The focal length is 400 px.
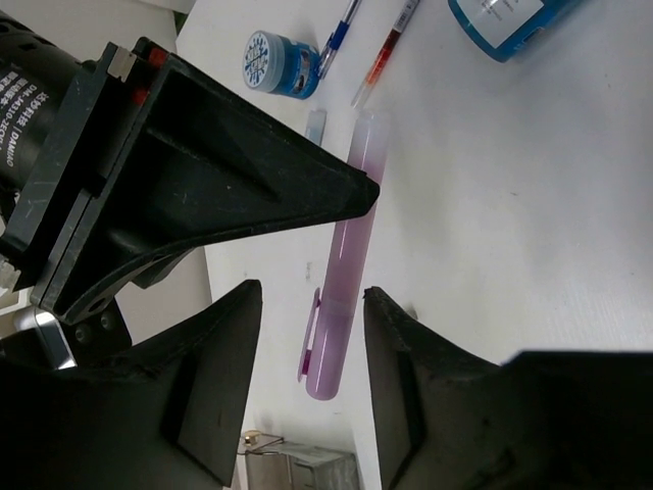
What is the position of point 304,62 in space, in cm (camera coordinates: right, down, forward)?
(-2.5, -21.3, 45.6)

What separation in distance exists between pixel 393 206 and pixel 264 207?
27.2 cm

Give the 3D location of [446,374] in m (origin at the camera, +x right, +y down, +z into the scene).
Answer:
(0.020, 0.021, 0.067)

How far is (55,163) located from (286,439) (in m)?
0.538

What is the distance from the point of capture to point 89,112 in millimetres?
125

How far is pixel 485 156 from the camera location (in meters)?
0.321

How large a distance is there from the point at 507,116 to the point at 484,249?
10.5 cm

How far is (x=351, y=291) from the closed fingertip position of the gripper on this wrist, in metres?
0.017

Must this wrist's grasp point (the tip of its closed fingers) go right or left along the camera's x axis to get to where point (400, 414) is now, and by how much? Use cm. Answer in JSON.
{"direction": "right", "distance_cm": 1.9}

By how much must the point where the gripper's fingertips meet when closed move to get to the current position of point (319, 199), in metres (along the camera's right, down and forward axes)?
(0.004, -0.034, -0.008)

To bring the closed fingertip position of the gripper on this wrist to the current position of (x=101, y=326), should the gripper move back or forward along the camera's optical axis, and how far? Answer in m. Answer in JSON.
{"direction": "forward", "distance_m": 0.050}

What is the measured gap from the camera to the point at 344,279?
0.155m

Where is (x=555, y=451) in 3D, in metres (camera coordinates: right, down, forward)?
(0.018, 0.016, 0.030)

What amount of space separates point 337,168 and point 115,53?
0.256ft

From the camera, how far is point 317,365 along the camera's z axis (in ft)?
0.533

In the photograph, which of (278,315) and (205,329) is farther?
(278,315)

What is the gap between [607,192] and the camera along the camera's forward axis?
25.8 centimetres

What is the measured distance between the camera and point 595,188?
0.864ft

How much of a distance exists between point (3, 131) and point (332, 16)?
406 millimetres

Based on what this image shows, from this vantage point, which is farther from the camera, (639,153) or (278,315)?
(278,315)

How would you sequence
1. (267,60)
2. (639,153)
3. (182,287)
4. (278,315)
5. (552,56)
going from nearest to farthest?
(639,153) < (552,56) < (267,60) < (278,315) < (182,287)

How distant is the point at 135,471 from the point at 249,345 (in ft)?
0.224

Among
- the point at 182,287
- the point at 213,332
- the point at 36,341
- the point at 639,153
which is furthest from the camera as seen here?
the point at 182,287

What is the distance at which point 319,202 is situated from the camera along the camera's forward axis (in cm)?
14.1

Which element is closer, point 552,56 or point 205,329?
point 205,329

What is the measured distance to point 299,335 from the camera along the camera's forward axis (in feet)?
1.749

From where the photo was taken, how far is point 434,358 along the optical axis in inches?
3.14
